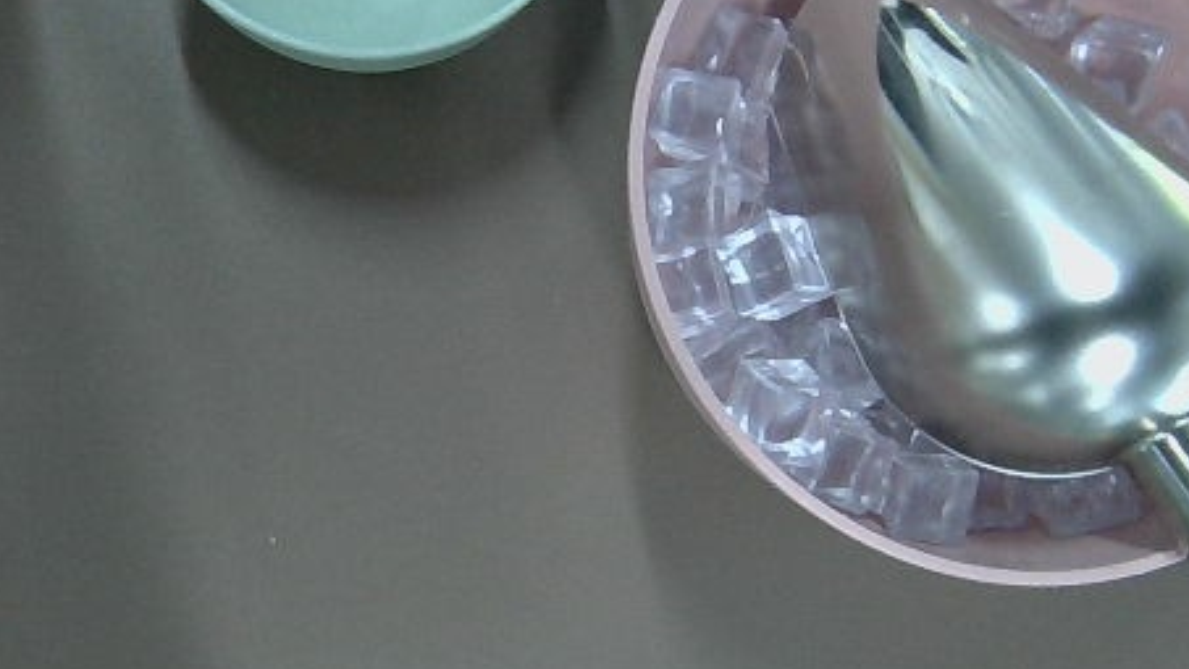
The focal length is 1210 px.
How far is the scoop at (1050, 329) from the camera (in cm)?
28.8
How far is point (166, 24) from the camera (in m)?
0.386
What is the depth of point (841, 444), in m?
0.322
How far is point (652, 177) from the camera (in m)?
0.330
